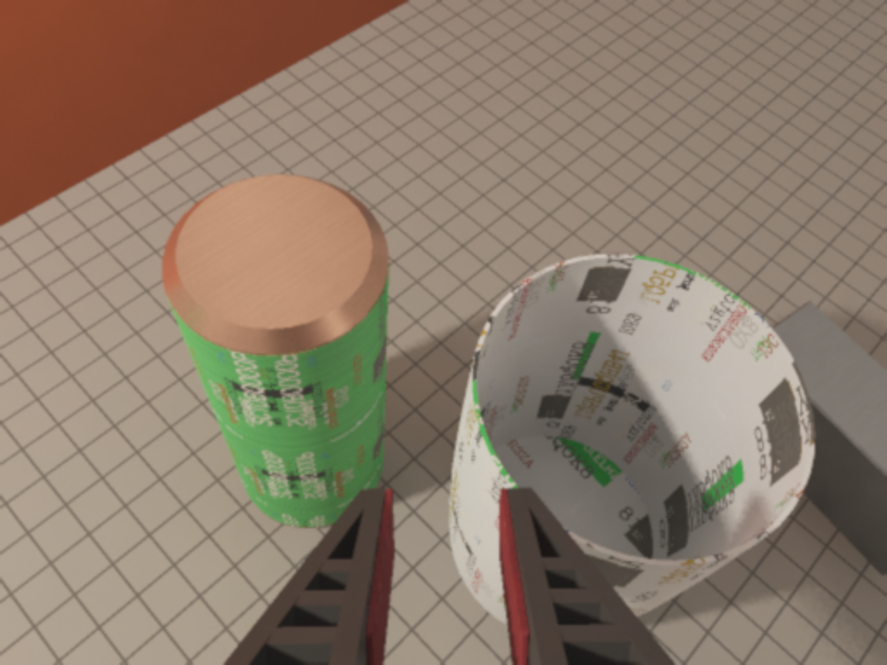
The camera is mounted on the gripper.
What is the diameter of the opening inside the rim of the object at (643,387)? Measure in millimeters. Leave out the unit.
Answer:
82
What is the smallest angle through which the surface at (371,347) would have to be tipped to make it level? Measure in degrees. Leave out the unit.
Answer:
90
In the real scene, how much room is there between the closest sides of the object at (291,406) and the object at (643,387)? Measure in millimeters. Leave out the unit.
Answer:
24
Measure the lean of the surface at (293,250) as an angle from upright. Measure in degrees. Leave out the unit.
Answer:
90
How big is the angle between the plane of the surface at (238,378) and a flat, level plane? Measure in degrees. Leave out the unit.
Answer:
90
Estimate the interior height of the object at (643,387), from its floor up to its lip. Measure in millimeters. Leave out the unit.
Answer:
111
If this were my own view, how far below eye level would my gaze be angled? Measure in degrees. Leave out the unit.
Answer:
58
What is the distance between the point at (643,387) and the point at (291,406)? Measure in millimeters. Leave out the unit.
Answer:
125
